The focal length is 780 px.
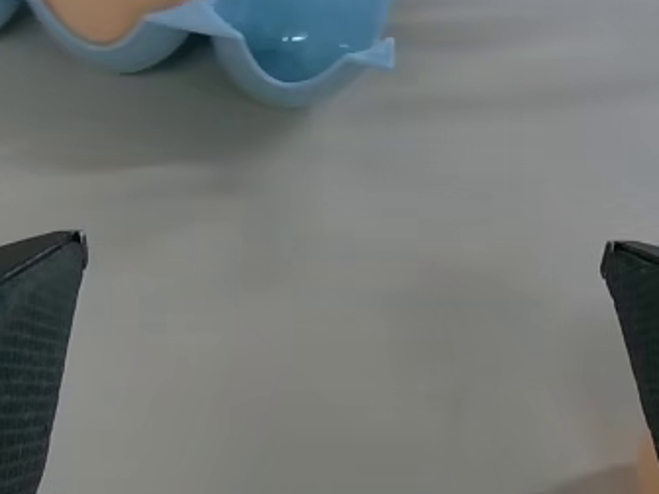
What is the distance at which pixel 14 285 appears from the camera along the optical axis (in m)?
0.077

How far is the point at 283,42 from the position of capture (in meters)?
0.201

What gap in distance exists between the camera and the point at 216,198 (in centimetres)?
17.2

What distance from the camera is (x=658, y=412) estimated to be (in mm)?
91

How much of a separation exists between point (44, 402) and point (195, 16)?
4.30 inches

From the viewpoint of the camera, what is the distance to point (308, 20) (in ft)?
0.655

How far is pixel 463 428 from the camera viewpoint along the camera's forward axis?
0.450 ft

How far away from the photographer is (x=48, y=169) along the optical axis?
171 millimetres

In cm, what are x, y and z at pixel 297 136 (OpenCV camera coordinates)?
(-0.8, -2.8, 19.1)

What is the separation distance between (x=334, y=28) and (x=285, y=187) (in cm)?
4.9

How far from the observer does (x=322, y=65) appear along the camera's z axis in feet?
0.643

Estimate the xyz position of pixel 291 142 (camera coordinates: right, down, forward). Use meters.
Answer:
(-0.010, -0.026, 0.189)

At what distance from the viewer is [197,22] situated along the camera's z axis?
0.558ft

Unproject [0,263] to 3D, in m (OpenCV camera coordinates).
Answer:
(-0.035, 0.002, 0.080)

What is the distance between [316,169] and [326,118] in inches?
0.79
